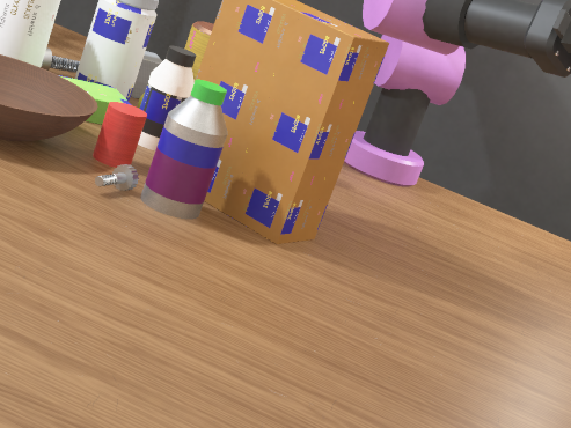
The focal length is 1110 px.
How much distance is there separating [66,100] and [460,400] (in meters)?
0.522

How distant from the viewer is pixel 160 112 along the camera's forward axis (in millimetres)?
1173

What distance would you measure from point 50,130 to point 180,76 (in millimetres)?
188

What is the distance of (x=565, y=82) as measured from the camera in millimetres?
1589

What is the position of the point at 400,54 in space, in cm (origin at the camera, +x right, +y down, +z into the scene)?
(14.1, -19.6, 136.6)

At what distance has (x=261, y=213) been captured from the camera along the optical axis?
3.428 ft

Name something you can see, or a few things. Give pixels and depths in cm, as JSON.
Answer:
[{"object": "jar", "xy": [118, 37], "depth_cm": 127.1}, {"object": "bottle", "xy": [166, 93], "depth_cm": 116.7}, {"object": "box", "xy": [284, 108], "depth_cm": 102.4}]

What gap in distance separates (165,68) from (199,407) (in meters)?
0.553

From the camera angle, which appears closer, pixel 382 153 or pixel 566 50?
pixel 566 50

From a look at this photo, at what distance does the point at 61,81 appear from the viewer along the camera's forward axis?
1.142m

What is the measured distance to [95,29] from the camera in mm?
1279

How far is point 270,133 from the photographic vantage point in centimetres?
103.4

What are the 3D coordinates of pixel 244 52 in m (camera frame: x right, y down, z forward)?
(-0.038, -0.152, 1.046)

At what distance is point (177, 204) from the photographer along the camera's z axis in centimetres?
100.7

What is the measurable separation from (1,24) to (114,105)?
0.198 m

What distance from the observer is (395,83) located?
1.390 meters
